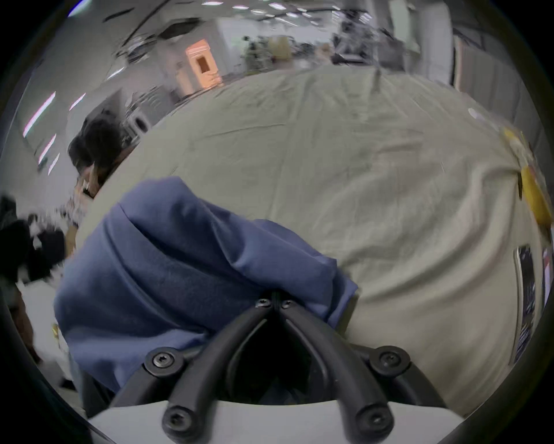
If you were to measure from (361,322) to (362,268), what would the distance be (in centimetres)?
3.6

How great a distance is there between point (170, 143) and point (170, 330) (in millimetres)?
426

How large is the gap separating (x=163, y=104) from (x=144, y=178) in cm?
261.3

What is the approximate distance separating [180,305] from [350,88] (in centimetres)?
45.9

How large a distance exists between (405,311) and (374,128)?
0.211 m

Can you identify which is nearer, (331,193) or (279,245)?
(279,245)

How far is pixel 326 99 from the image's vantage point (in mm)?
242

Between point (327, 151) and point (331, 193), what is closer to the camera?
point (331, 193)

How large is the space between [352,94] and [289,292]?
14.34 inches

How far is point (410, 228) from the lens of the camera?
0.100 m

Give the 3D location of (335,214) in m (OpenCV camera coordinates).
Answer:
(0.046, -0.006, 0.124)

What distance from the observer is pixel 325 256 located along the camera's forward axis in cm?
10.6

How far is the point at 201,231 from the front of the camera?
9.9cm

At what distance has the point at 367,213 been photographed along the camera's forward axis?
11.7 cm

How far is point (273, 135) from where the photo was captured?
0.669 ft

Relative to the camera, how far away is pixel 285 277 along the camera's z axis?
0.088 m

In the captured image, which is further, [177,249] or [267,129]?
[267,129]

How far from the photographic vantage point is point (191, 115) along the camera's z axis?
44.2cm

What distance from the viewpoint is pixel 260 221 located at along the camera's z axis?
123mm

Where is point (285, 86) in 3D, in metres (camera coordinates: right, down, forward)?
(0.023, -0.370, 0.347)

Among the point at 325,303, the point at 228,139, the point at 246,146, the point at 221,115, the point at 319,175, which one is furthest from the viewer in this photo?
the point at 221,115

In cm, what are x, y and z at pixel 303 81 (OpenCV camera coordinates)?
(7.4, -39.6, 34.8)

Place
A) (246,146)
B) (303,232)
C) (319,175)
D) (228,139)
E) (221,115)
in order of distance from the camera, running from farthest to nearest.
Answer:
(221,115), (228,139), (246,146), (319,175), (303,232)
